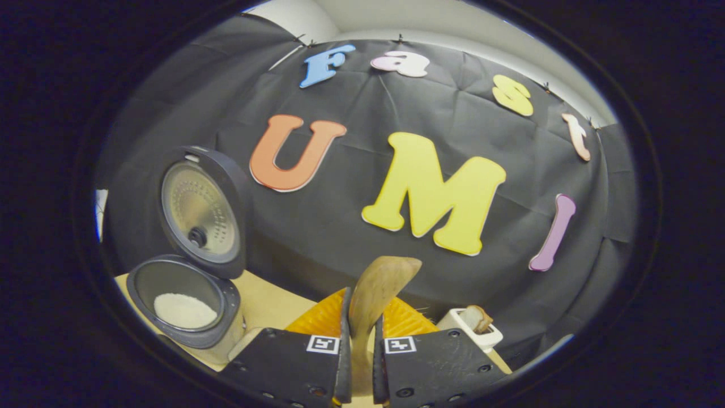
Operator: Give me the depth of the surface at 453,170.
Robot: 452 mm
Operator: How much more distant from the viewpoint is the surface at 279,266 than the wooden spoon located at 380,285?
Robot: 463 mm
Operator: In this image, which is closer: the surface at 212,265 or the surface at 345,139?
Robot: The surface at 212,265
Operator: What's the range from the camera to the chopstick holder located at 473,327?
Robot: 340 mm
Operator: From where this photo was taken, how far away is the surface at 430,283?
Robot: 461 mm
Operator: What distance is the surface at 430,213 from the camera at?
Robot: 465 mm
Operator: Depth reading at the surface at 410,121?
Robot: 484 mm
